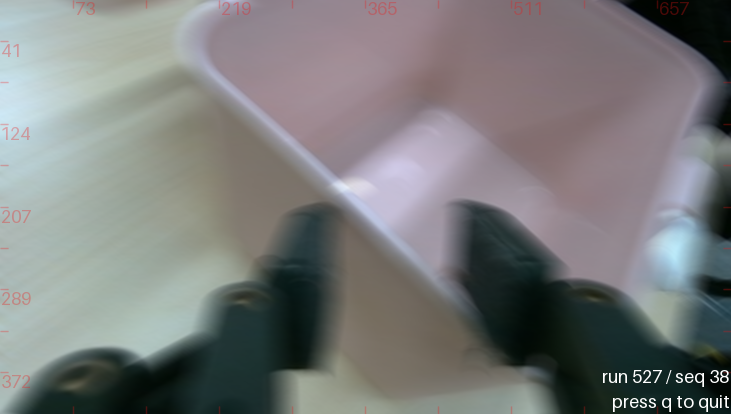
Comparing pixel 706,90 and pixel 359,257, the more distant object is pixel 706,90.
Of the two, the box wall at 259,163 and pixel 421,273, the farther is the box wall at 259,163.
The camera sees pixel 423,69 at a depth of 11.1 in.
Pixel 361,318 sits 5.5 in from the camera.
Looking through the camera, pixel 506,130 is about 11.2 in away.
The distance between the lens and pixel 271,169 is 4.5 in.
